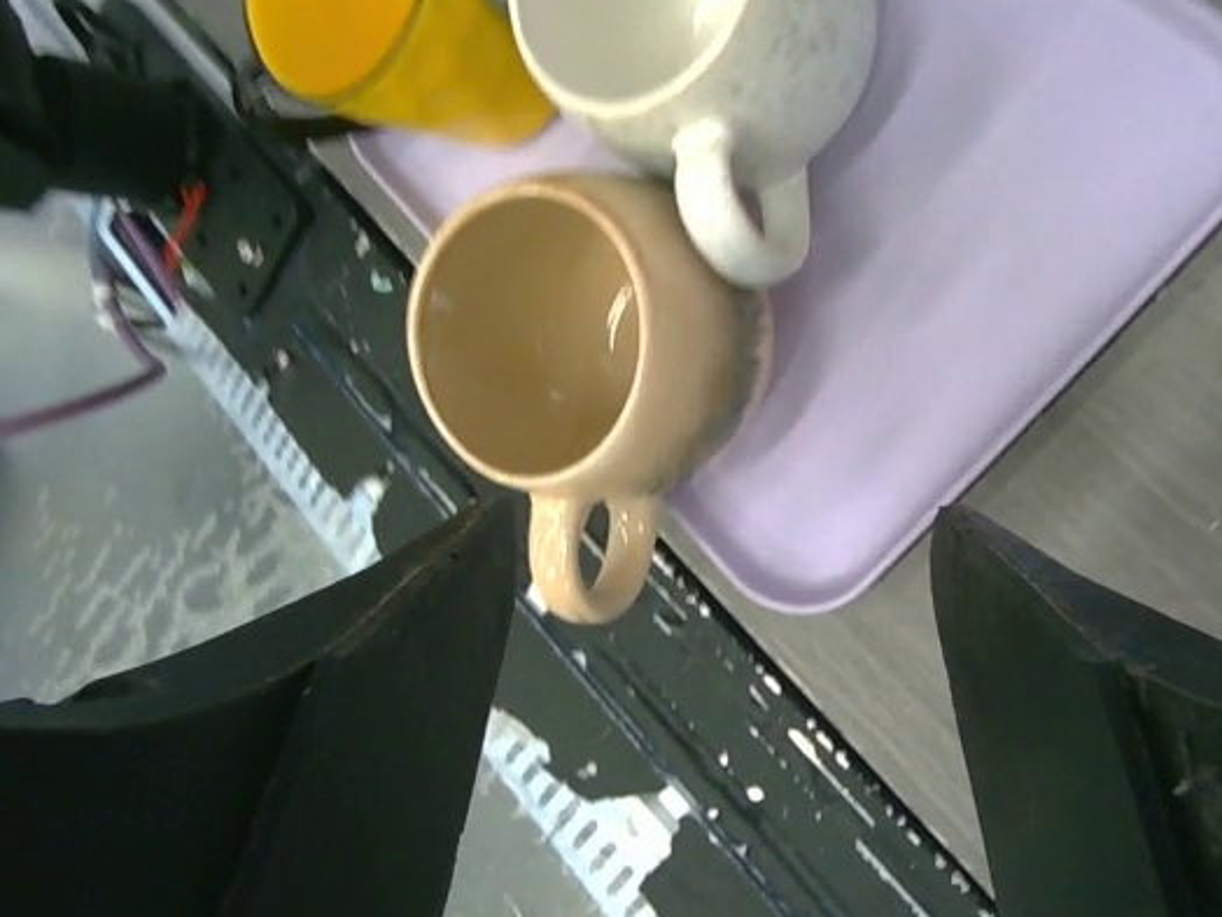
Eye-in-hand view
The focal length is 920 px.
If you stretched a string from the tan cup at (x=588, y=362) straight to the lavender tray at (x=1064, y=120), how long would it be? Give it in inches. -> ~6.6 in
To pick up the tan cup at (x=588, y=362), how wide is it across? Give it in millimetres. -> ~92 mm
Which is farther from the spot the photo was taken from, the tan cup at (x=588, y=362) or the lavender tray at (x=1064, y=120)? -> The tan cup
